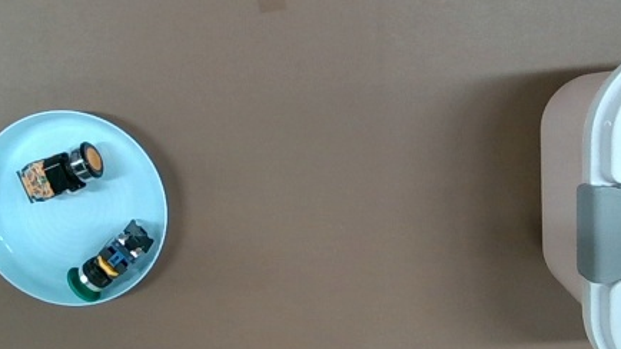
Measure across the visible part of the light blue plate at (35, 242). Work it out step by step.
Actual size ≈ 18.2 cm
Edges: (68, 112), (68, 305)
Size in the image = 305 − 112 = 193 px
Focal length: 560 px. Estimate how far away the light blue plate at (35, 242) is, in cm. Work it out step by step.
Depth = focal length × actual size / size in the image = 560 × 18.2 / 193 = 52.8 cm
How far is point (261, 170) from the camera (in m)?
0.52
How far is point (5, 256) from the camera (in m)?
0.53
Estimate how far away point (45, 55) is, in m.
0.51
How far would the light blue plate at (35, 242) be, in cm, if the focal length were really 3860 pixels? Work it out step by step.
Depth = focal length × actual size / size in the image = 3860 × 18.2 / 193 = 364.0 cm
